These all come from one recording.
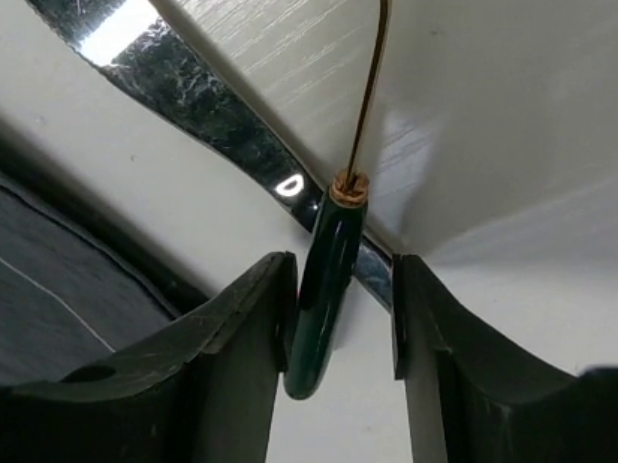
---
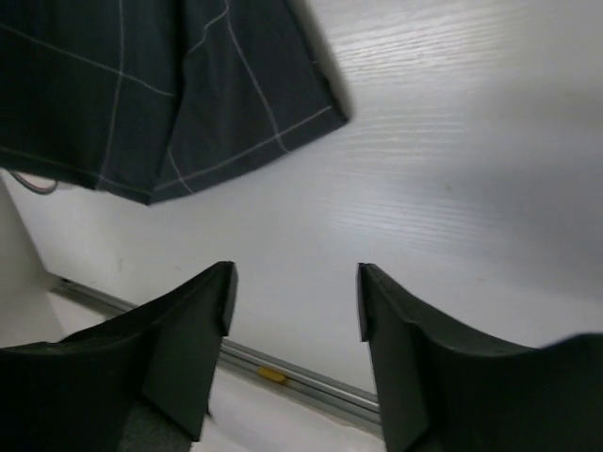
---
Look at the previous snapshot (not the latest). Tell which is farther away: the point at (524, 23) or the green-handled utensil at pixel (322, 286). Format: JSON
{"value": "green-handled utensil at pixel (322, 286)"}
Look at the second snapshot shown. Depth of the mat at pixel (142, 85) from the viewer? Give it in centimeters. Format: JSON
{"value_cm": 29.6}
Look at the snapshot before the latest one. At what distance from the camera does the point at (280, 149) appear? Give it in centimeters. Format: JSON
{"value_cm": 13.4}
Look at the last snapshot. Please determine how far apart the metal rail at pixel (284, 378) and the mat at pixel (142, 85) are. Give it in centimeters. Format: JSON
{"value_cm": 30.8}
